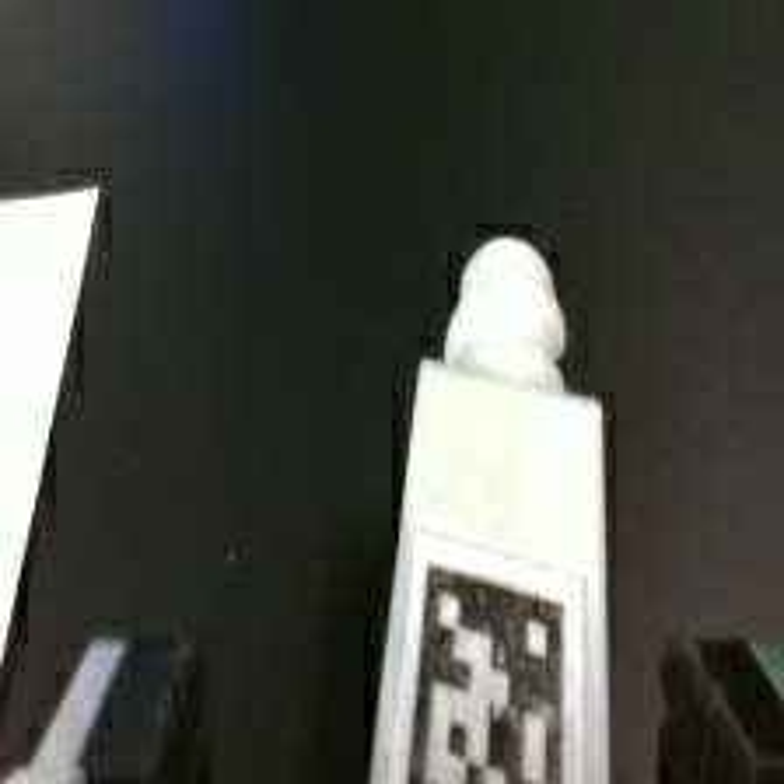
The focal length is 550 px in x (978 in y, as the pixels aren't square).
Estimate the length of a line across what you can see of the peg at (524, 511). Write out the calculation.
Real span ≈ 3.1 cm
Opposite edges: (404, 511), (603, 511)
Apparent span = 603 − 404 = 199 px
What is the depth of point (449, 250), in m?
0.15
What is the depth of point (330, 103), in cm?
17.5
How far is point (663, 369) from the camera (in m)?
0.14
